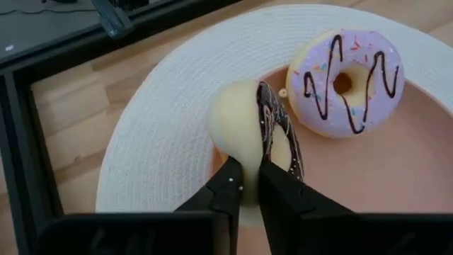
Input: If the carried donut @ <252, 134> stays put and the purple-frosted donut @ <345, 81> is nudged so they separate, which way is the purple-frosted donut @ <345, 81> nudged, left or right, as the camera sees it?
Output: right
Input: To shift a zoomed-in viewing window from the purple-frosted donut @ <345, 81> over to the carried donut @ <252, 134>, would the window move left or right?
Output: left
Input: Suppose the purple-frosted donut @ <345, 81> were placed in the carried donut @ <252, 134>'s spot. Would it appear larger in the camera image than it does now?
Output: yes
